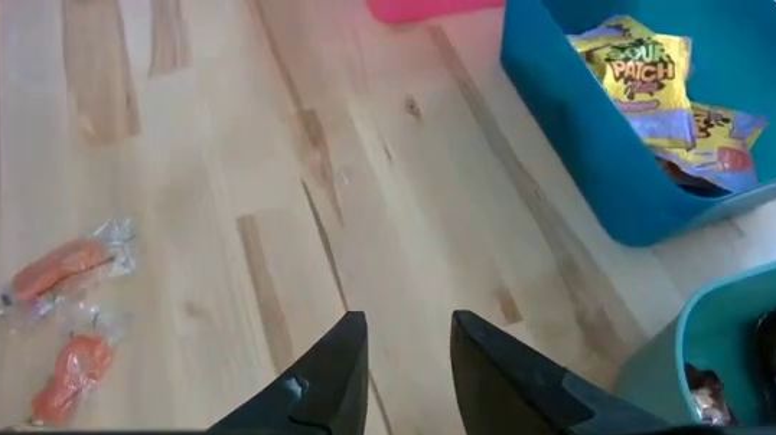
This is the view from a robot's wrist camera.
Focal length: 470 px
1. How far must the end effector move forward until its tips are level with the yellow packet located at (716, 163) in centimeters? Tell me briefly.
Something like 16.4 cm.
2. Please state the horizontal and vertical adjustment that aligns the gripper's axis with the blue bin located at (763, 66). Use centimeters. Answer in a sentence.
I'd say 21.3 cm right and 6.4 cm up.
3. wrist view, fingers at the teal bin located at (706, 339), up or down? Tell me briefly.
Needs to go down.
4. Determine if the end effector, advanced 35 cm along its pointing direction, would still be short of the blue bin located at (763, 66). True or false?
false
